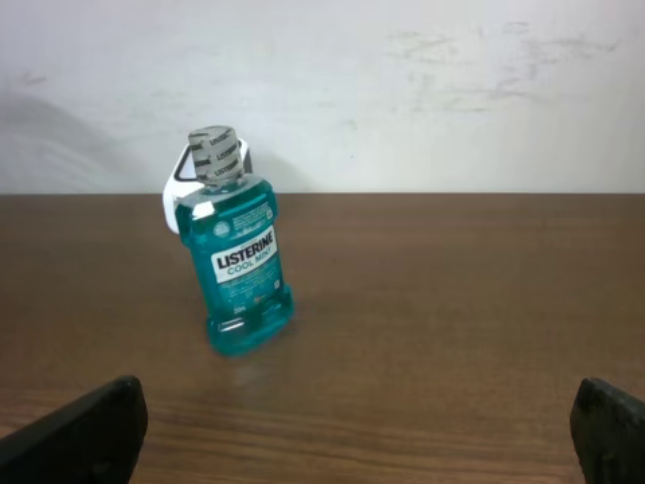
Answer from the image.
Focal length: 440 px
* **the teal Listerine bottle near x=227, y=213 left or right of hand:** Left
* **forward gap from the jaw tips along the gripper's pointing direction to the teal Listerine bottle near x=227, y=213:** 22 centimetres
